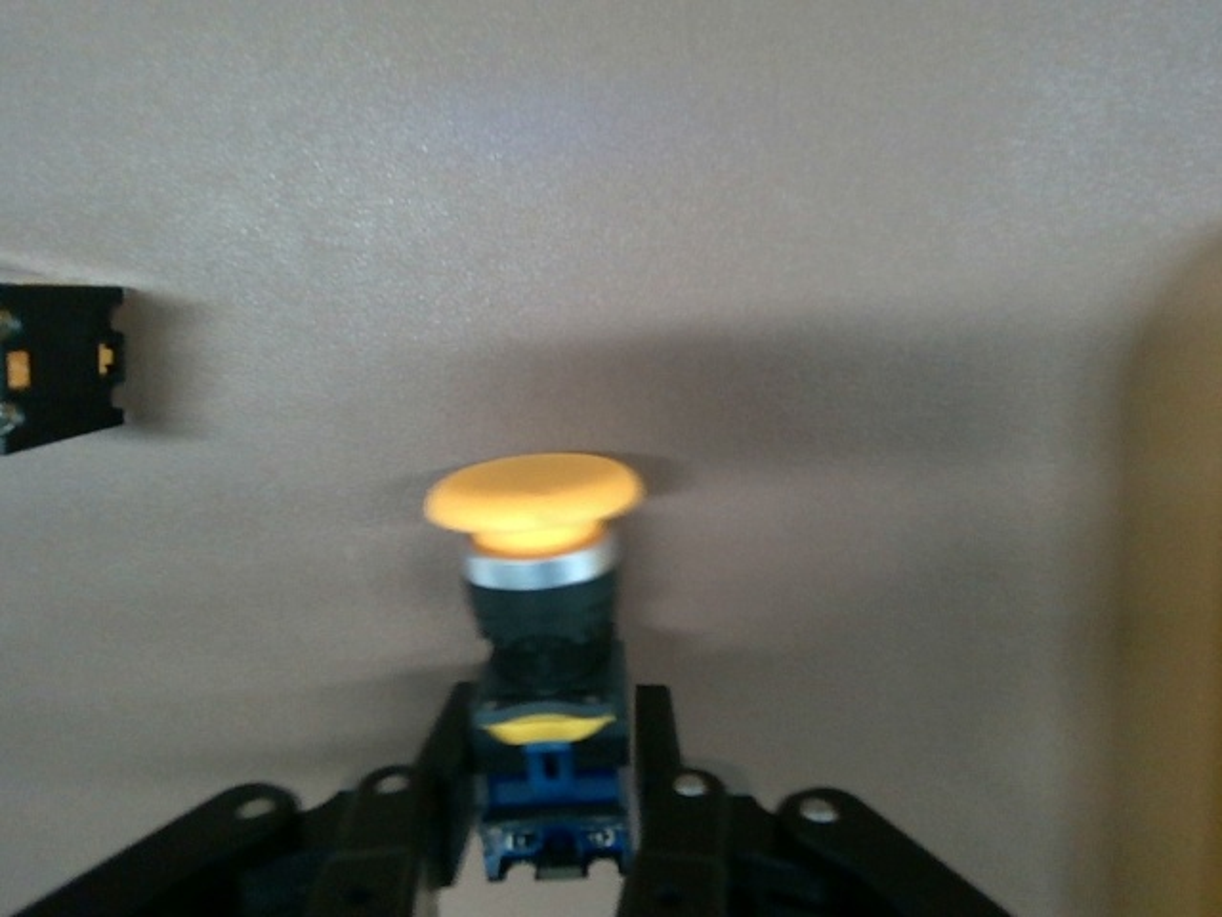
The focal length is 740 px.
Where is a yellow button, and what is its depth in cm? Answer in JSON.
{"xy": [545, 505], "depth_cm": 13.1}
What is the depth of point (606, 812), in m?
0.13
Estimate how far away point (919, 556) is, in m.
0.16
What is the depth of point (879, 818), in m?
0.11
